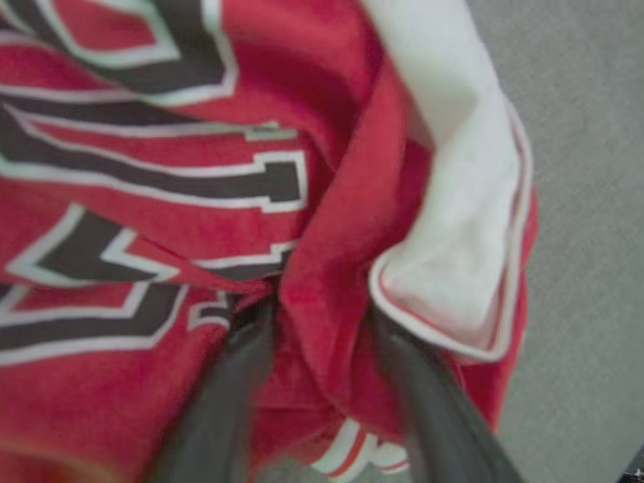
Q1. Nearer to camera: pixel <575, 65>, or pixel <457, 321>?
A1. pixel <457, 321>

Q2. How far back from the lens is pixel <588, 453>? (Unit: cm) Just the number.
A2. 14.7

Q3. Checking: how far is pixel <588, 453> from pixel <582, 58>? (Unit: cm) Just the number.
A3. 19.5

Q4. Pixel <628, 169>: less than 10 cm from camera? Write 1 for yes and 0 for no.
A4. 0

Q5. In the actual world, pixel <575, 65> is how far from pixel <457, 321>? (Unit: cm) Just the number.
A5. 17.1

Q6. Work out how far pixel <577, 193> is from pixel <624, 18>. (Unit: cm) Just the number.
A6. 11.9

